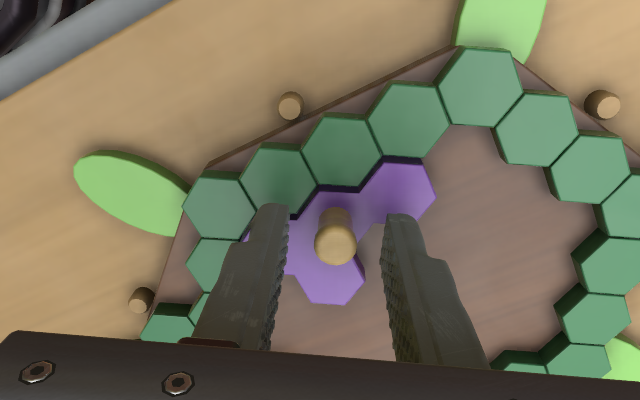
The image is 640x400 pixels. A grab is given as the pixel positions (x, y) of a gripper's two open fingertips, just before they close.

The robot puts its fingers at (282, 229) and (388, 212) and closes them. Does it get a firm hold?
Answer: Yes

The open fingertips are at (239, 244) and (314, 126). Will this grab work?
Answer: No

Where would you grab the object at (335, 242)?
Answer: [[287, 225], [384, 225]]

